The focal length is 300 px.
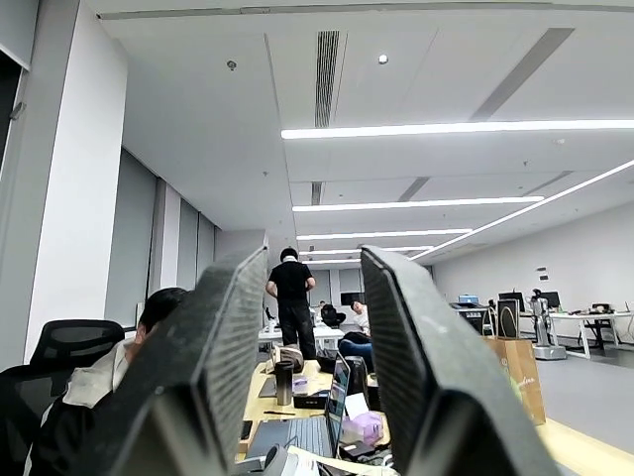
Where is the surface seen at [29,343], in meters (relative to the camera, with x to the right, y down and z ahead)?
(-1.086, 0.373, 1.131)

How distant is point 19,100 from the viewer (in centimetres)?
133.1

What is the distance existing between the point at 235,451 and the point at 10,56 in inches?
80.56

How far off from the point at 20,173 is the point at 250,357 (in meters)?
1.739

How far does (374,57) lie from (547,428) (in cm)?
240.4

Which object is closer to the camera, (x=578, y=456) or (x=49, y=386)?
(x=578, y=456)

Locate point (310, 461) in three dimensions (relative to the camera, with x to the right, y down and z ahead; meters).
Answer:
(-0.009, 0.418, 0.582)

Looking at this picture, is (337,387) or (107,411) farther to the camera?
(337,387)

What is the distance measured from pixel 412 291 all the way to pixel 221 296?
4.5 centimetres

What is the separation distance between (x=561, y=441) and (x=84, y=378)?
1364mm

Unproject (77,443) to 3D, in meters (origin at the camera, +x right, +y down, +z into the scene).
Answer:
(-0.599, 0.500, 0.751)

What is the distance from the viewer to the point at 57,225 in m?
1.291

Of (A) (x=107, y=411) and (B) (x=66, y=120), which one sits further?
(B) (x=66, y=120)

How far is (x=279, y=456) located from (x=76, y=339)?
0.950 m

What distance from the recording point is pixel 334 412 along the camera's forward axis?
0.929 meters

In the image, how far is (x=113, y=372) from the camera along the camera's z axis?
2.911 feet

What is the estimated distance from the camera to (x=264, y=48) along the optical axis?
2076 mm

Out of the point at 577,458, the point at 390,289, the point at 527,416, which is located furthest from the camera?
the point at 577,458

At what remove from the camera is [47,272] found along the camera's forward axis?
1.220m

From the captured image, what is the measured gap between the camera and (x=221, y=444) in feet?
0.211

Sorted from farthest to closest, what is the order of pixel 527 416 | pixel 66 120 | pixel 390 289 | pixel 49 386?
pixel 66 120 → pixel 49 386 → pixel 390 289 → pixel 527 416

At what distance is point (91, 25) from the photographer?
1.566 m

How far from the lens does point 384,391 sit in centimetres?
7.4
